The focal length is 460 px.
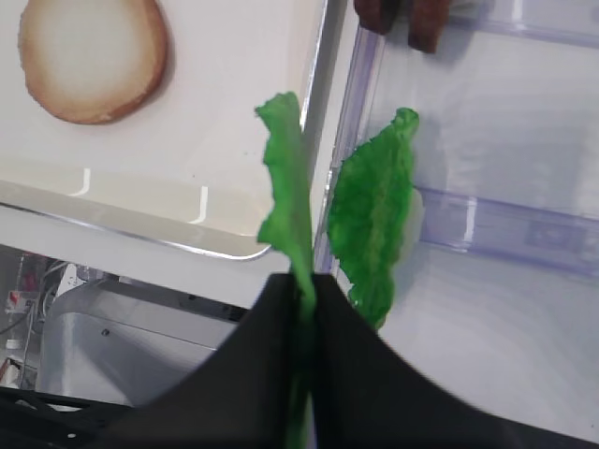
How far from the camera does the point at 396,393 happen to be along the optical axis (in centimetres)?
6.6

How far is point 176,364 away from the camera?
578mm

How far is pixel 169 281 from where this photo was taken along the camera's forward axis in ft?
1.033

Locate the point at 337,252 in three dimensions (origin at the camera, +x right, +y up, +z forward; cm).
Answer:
(2.1, -2.6, 27.8)

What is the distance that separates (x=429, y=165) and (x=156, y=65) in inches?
6.90

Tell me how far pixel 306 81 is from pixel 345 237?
9.7 centimetres

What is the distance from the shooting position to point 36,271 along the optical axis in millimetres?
1109

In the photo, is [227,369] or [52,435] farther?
[52,435]

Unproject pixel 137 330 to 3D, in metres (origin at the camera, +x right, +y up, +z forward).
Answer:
(-0.209, -0.153, 0.582)

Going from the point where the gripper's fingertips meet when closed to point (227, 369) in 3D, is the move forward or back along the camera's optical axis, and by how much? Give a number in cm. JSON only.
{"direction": "back", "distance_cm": 4.8}

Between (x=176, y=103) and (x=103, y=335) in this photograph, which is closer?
(x=176, y=103)

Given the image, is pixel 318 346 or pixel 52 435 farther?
pixel 52 435

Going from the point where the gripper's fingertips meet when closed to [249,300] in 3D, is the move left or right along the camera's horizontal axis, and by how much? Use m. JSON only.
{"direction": "left", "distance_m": 0.035}

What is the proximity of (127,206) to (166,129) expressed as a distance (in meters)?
0.059

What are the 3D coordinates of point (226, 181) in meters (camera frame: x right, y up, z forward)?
(-0.049, 0.019, 0.295)

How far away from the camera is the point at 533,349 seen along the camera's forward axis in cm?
27.6

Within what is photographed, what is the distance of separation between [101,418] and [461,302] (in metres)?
0.410

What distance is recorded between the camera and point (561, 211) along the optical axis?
0.863 feet

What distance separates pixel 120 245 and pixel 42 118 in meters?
0.100

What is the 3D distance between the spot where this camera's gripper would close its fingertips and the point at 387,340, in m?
0.187

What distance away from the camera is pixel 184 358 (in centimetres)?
57.6

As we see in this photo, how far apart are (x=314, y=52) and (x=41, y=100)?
177mm

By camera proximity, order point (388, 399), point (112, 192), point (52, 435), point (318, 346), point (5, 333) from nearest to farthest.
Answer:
point (388, 399) → point (318, 346) → point (112, 192) → point (52, 435) → point (5, 333)

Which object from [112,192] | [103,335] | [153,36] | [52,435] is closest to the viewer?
[153,36]

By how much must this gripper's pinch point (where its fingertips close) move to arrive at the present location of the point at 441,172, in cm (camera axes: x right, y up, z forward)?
(8.3, 4.7, 15.0)

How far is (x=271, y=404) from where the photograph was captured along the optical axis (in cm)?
6.3

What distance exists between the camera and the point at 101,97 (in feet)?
0.936
